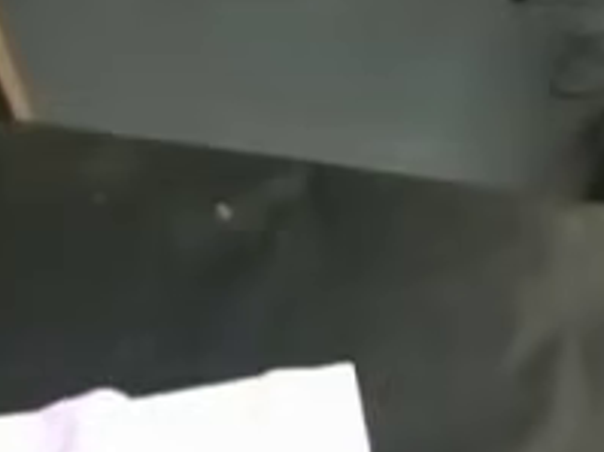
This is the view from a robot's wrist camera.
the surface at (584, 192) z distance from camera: 166.7 centimetres
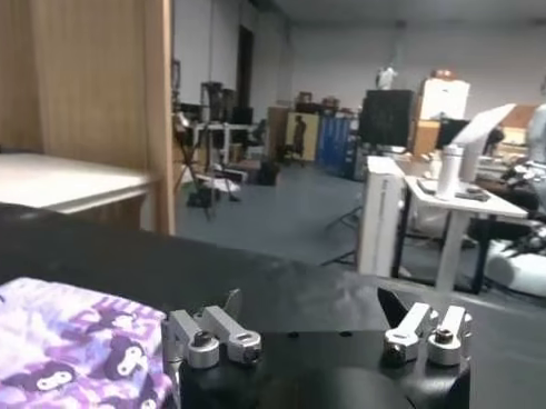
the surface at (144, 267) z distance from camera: 60.0 centimetres
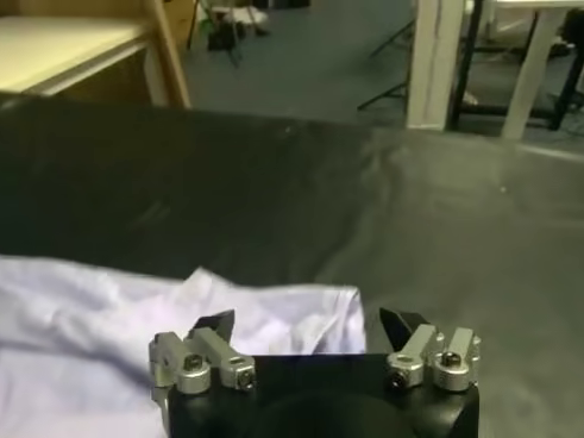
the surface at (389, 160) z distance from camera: 48.3 centimetres
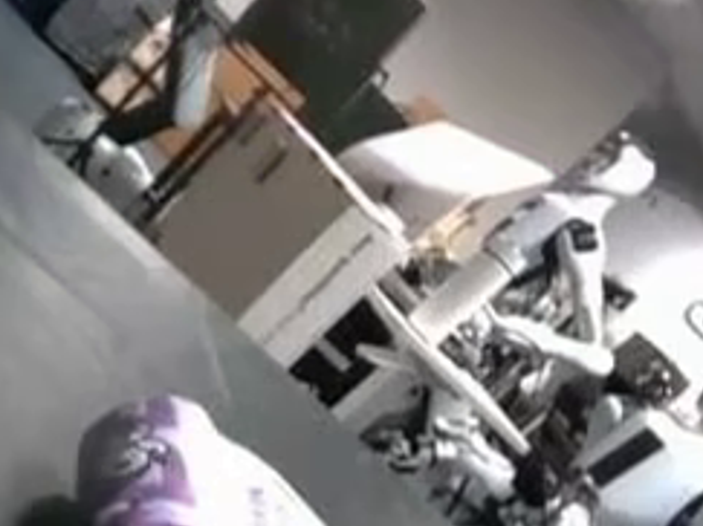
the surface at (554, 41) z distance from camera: 777.2 centimetres
